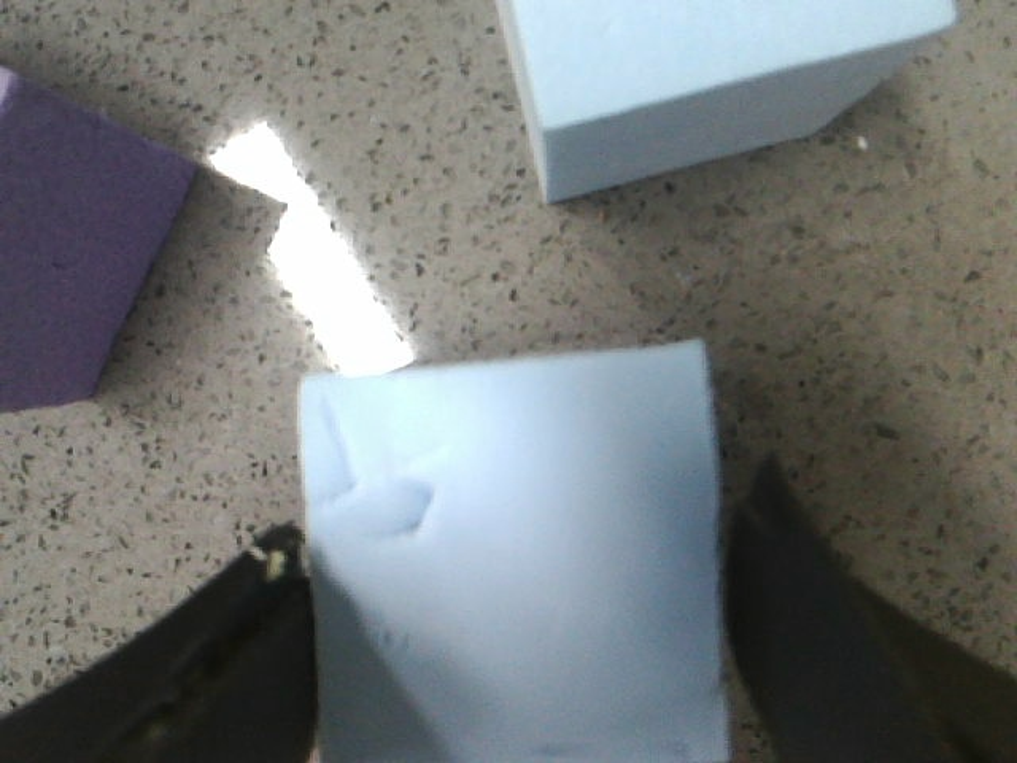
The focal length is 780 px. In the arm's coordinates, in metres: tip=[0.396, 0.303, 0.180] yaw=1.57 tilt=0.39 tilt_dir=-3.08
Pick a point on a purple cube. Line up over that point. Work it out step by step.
Purple cube: pixel (92, 194)
Where the gripper would land: (523, 578)
Offset right in the image ~ -0.078 m
Offset up in the image ~ 0.065 m
Image right, in the arm's axes = (cos(yaw), sin(yaw)) = (cos(1.57), sin(1.57)) = (0.001, 1.000)
Image up, in the arm's axes = (-sin(yaw), cos(yaw)) = (-1.000, 0.001)
Move = offset right * image right + offset up * image up = -0.078 * (0.001, 1.000) + 0.065 * (-1.000, 0.001) = (-0.065, -0.078) m
Goal = tip + move = (0.396, 0.303) + (-0.065, -0.078) = (0.331, 0.225) m
Distance to move = sqrt((-0.065)**2 + (-0.078)**2) = 0.102 m
Lined up before the move (within 0.02 m)? 0.102 >= 0.02, so no
